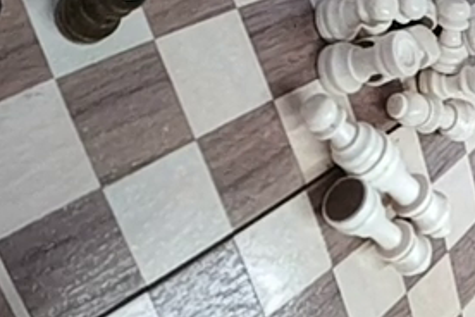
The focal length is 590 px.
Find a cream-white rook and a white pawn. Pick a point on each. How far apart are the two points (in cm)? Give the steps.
Cream-white rook: pixel (363, 152), depth ≈ 17.5 cm
White pawn: pixel (351, 209), depth ≈ 17.5 cm
Difference in the image plane ≈ 1.8 cm
Depth difference = 17.5 − 17.5 = 0.0 cm
Total distance = √(difference in the image plane² + depth difference²) = √(1.8² + 0.0²) = 1.8 cm
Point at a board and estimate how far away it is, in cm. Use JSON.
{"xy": [92, 212], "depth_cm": 14.5}
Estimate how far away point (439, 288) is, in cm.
22.2
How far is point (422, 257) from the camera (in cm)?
19.2
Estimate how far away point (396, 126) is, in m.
0.21
